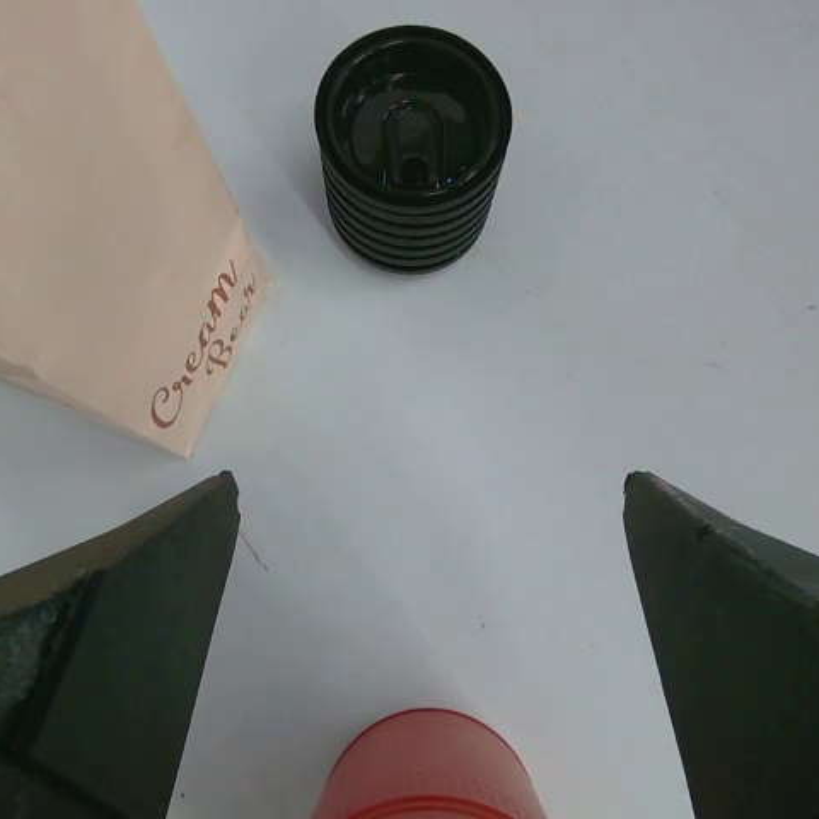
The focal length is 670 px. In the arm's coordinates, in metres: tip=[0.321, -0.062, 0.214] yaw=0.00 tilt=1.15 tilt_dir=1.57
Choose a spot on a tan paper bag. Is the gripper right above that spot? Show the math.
Tan paper bag: pixel (72, 256)
Spot straight below the gripper: (439, 551)
Gap right in the picture ~ -0.113 m
Gap up in the picture ~ 0.083 m
Picture right, in the arm's axes = (cos(yaw), sin(yaw)) = (cos(0.00), sin(0.00)) = (1.000, 0.000)
Picture up, in the arm's axes = (-sin(yaw), cos(yaw)) = (0.000, 1.000)
Move = gap right * picture right + gap up * picture up = -0.113 * (1.000, 0.000) + 0.083 * (0.000, 1.000) = (-0.113, 0.083) m
Goal = tip + move = (0.321, -0.062) + (-0.113, 0.083) = (0.208, 0.021) m
Length of the move = sqrt((-0.113)**2 + 0.083**2) = 0.140 m
Lined up (within 0.02 m)? 0.140 >= 0.02, so no
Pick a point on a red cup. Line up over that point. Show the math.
Red cup: pixel (427, 763)
Spot straight below the gripper: (439, 551)
Gap right in the picture ~ -0.004 m
Gap up in the picture ~ -0.079 m
Picture right, in the arm's axes = (cos(yaw), sin(yaw)) = (cos(0.00), sin(0.00)) = (1.000, 0.000)
Picture up, in the arm's axes = (-sin(yaw), cos(yaw)) = (0.000, 1.000)
Move = gap right * picture right + gap up * picture up = -0.004 * (1.000, 0.000) + (-0.079) * (0.000, 1.000) = (-0.004, -0.079) m
Goal = tip + move = (0.321, -0.062) + (-0.004, -0.079) = (0.317, -0.141) m
Length of the move = sqrt((-0.004)**2 + (-0.079)**2) = 0.079 m
Lined up already (within 0.02 m)? 0.079 >= 0.02, so no
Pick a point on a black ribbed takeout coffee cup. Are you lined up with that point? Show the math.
Black ribbed takeout coffee cup: pixel (413, 103)
Spot straight below the gripper: (439, 551)
Gap right in the picture ~ -0.009 m
Gap up in the picture ~ 0.207 m
Picture right, in the arm's axes = (cos(yaw), sin(yaw)) = (cos(0.00), sin(0.00)) = (1.000, 0.000)
Picture up, in the arm's axes = (-sin(yaw), cos(yaw)) = (0.000, 1.000)
Move = gap right * picture right + gap up * picture up = -0.009 * (1.000, 0.000) + 0.207 * (0.000, 1.000) = (-0.009, 0.207) m
Goal = tip + move = (0.321, -0.062) + (-0.009, 0.207) = (0.312, 0.145) m
Length of the move = sqrt((-0.009)**2 + 0.207**2) = 0.207 m
Lined up (within 0.02 m)? 0.207 >= 0.02, so no
